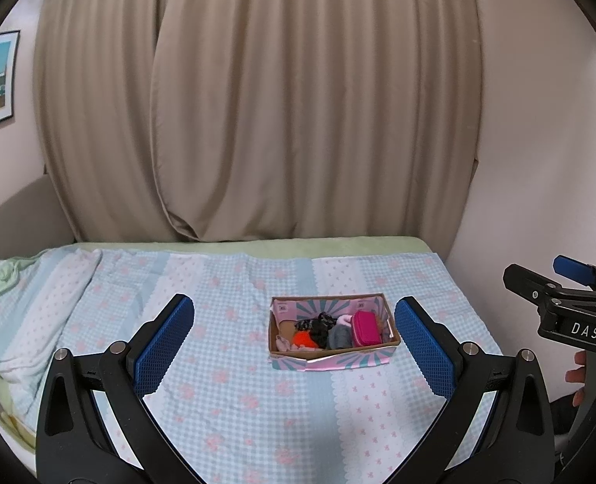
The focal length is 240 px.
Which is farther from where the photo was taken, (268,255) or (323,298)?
(268,255)

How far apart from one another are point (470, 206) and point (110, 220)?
5.663 feet

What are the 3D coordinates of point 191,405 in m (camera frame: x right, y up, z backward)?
(-0.256, -0.405, -0.443)

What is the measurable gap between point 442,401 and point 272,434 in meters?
0.431

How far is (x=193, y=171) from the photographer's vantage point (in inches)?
31.55

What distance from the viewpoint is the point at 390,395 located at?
480mm

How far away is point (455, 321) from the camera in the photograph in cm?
63.4

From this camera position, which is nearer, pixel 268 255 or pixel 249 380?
pixel 249 380

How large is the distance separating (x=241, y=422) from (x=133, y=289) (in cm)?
62.1

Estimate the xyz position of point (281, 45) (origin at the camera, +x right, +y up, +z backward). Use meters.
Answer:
(-0.055, 0.661, -0.606)

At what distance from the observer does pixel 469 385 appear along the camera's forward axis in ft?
0.163

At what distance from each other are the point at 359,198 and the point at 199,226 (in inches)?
27.02

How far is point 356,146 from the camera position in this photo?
0.869 meters

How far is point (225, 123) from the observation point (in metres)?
0.727

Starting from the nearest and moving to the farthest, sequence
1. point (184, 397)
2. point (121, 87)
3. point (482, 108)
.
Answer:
point (184, 397) → point (121, 87) → point (482, 108)

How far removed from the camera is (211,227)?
3.178 ft

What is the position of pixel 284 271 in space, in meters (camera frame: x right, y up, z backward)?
(-0.047, -0.106, -0.854)

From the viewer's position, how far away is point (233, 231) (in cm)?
97.9

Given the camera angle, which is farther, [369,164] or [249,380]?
[369,164]

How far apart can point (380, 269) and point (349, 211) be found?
305 millimetres

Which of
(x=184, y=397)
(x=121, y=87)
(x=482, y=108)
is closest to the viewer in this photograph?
(x=184, y=397)

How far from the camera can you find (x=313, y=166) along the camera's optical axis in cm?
90.4

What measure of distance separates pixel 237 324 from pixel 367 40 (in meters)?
1.064
